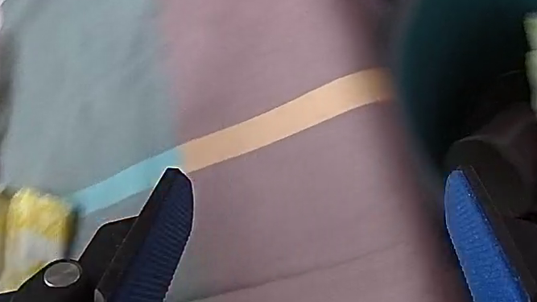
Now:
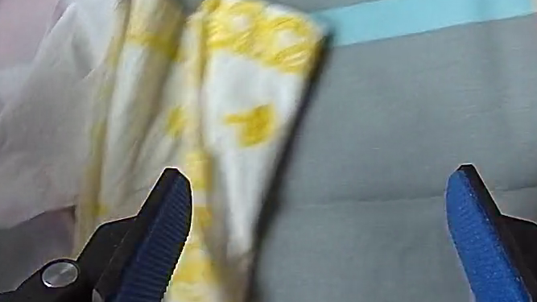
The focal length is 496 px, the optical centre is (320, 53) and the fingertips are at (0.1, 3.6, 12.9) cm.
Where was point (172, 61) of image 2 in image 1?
[5, 236]
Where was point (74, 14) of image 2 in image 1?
out of view
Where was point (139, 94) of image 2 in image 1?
out of view
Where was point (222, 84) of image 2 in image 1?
[24, 250]
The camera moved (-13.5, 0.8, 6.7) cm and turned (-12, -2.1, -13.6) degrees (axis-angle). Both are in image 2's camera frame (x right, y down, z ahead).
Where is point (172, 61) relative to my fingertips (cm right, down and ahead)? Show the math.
Match in image 1: (5, 236)
Lens distortion: too large to triangulate
Depth by eye: about 18.6 cm
Right of the camera = (x - centre x) * depth / focal length = (172 - 320) * 18.6 / 496 = -5.6 cm
Down from the camera = (y - centre y) * depth / focal length = (61 - 53) * 18.6 / 496 = 0.3 cm
Offset = (right, down, depth) - fingertips = (-5.6, 0.3, 18.6) - (0.1, 3.6, 12.9) = (-5.7, -3.3, 5.7) cm
Between the fingers? no
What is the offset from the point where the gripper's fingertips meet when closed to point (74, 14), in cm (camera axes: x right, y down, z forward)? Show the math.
Match in image 1: out of view, so can't triangulate
Depth by eye: about 21.1 cm
Right of the camera: about -11.5 cm
Down from the camera: about -1.8 cm
Offset = (right, down, depth) - fingertips = (-11.5, -1.8, 21.1) - (0.1, 3.6, 12.9) = (-11.6, -5.4, 8.2) cm
Between the fingers? no
